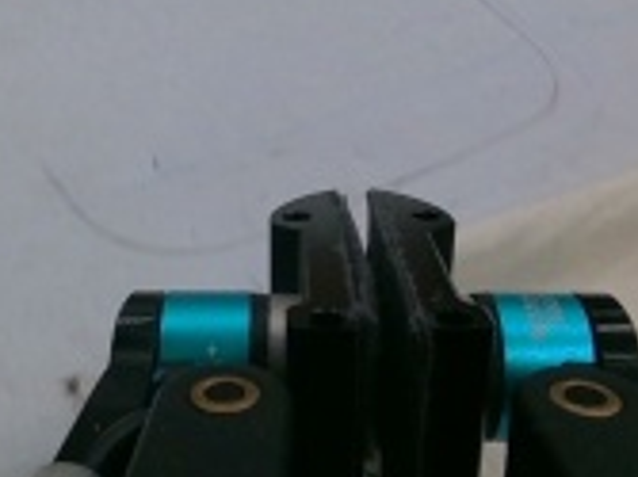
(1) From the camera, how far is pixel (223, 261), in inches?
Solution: 6.7 in
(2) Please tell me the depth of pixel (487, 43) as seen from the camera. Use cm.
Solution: 24.4 cm
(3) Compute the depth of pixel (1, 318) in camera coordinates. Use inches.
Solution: 6.0 in
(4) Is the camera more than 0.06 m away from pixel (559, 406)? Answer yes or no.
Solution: yes
